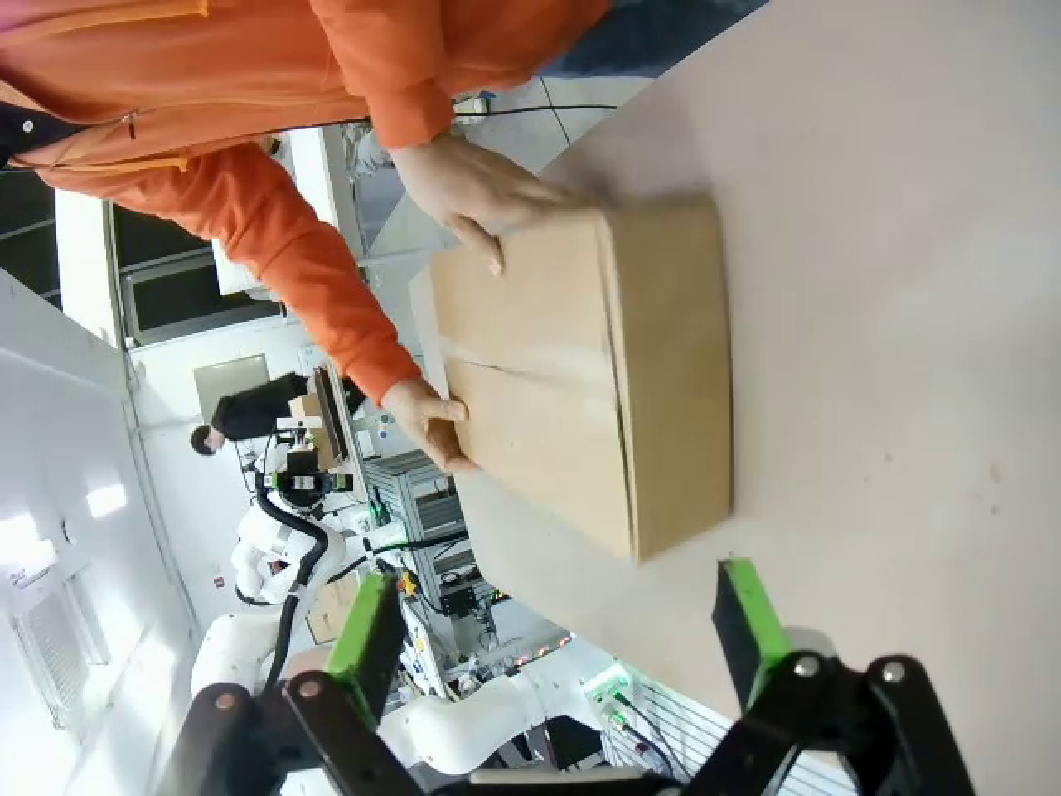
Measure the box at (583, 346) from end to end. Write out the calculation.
Real size ~ 25.5 cm
Edges: (557, 218), (627, 556)
Size in the image = sqrt((627 - 557)**2 + (556 - 218)**2) = 345 px
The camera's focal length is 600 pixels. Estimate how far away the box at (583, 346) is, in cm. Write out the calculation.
Depth = focal length * real size / size in the image = 600 * 25.5 / 345 = 44.3 cm
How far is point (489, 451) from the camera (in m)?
0.644
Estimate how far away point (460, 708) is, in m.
0.852
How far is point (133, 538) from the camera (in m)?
3.798
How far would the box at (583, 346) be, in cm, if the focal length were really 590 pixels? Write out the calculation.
Depth = focal length * real size / size in the image = 590 * 25.5 / 345 = 43.6 cm
